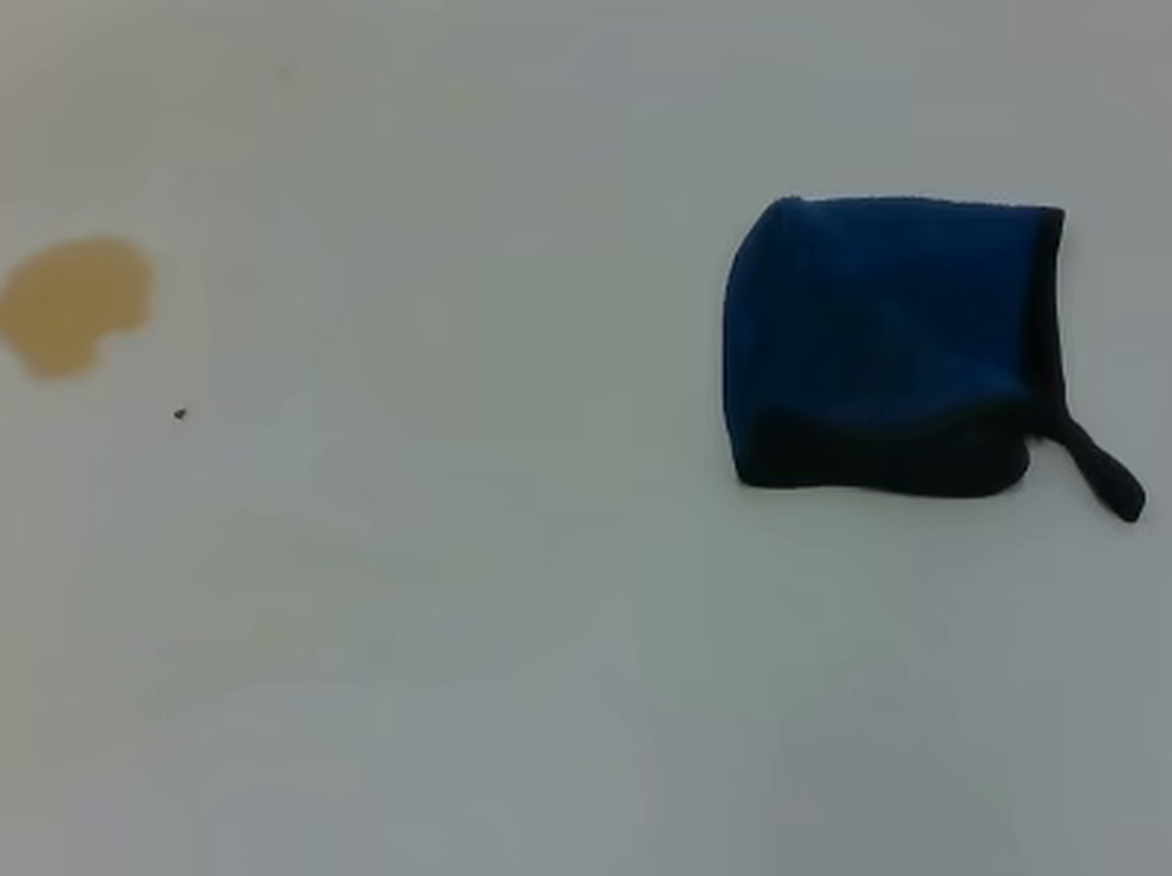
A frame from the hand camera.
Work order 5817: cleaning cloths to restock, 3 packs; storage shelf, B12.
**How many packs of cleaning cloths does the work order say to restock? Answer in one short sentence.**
The work order says to restock 3 packs.

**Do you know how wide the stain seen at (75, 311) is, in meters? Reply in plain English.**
The width across the stain seen at (75, 311) works out to 0.061 m.

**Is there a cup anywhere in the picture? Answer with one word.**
No

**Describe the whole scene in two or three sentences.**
A folded dark blue cloth with a black edge and a small loop lies on the right side of a plain pale surface. On the left there is a yellowish-brown patch that looks like a spill or stain, with a tiny dark speck near it.

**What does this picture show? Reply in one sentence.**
It shows a blue cloth and a tan smudge on a light grey-white surface.

